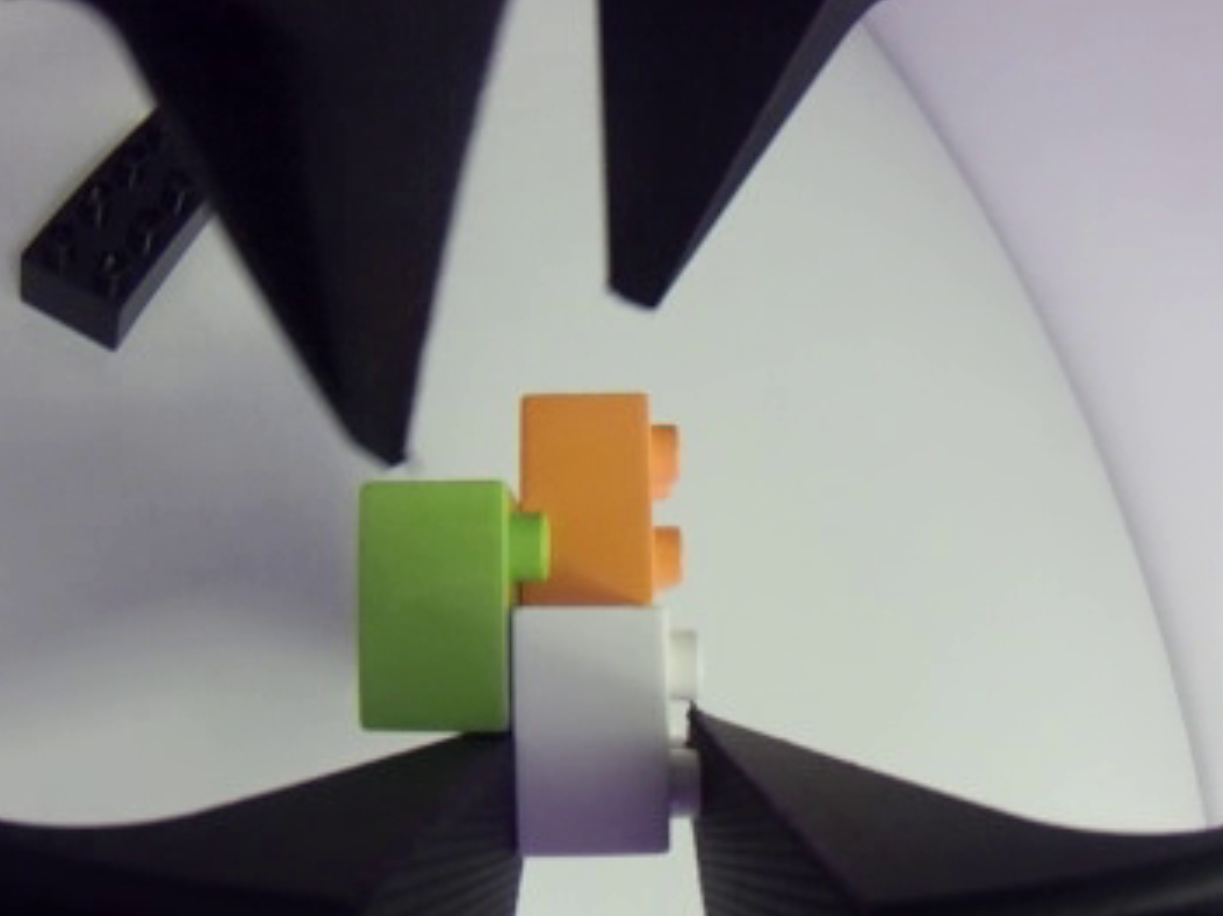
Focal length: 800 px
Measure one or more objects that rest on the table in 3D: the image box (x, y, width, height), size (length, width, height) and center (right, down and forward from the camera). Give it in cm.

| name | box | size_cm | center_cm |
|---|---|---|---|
| black toy brick | [21, 115, 188, 233] | [5.7, 3.7, 2.3] | [-12.2, -5.8, 16.9] |

